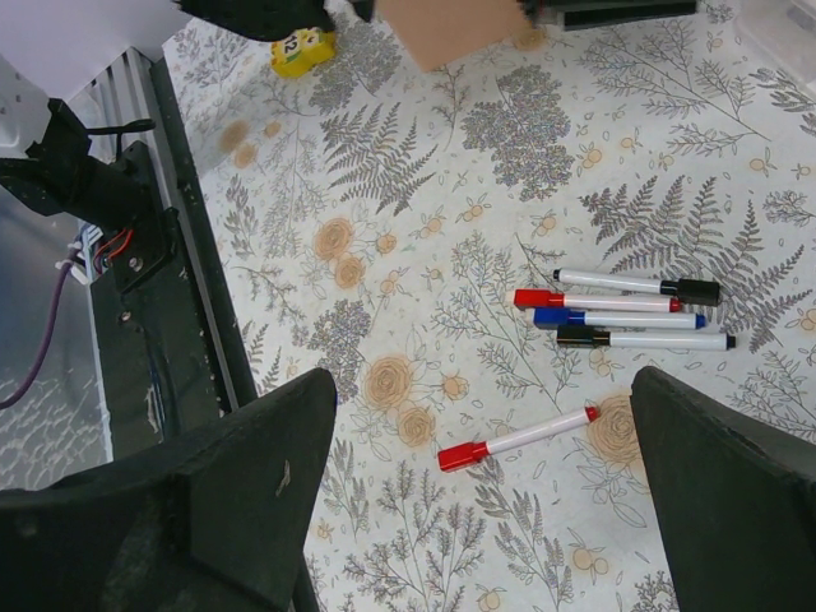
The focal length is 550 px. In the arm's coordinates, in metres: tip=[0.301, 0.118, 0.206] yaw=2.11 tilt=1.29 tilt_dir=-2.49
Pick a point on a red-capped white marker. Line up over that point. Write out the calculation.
Red-capped white marker: at (467, 453)
Where the gripper would land: (619, 466)
Offset right in the image ~ -0.094 m
Offset up in the image ~ 0.013 m
Image right, in the arm's axes = (cos(yaw), sin(yaw)) = (cos(2.11), sin(2.11)) = (-0.513, 0.858)
Image up, in the arm's axes = (-sin(yaw), cos(yaw)) = (-0.858, -0.513)
Move = offset right * image right + offset up * image up = -0.094 * (-0.513, 0.858) + 0.013 * (-0.858, -0.513) = (0.037, -0.087) m
New position = tip + move = (0.301, 0.118) + (0.037, -0.087) = (0.338, 0.031) m
Length of the move = sqrt(0.037**2 + (-0.087)**2) = 0.095 m
Lined up to begin with (within 0.02 m)? 0.095 >= 0.02, so no
